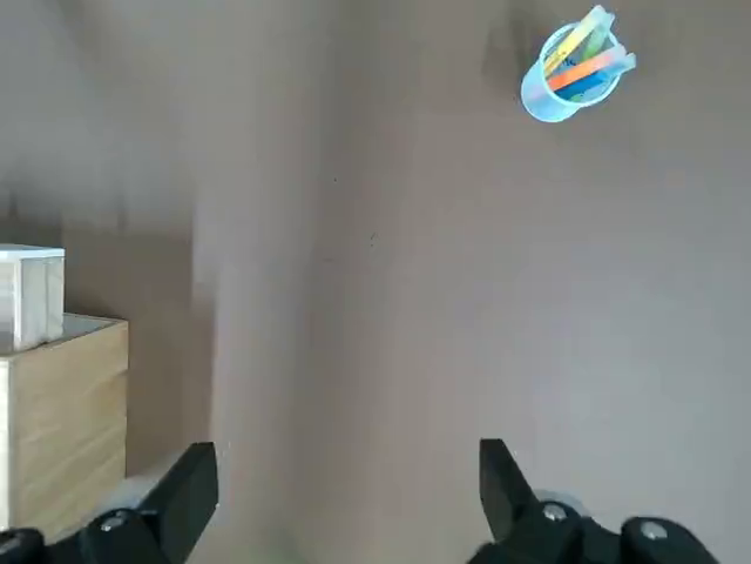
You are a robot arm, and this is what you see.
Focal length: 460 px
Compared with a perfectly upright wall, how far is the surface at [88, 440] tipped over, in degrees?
2°
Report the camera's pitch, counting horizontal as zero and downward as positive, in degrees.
82°
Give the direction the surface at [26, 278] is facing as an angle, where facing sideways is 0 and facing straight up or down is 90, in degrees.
1°
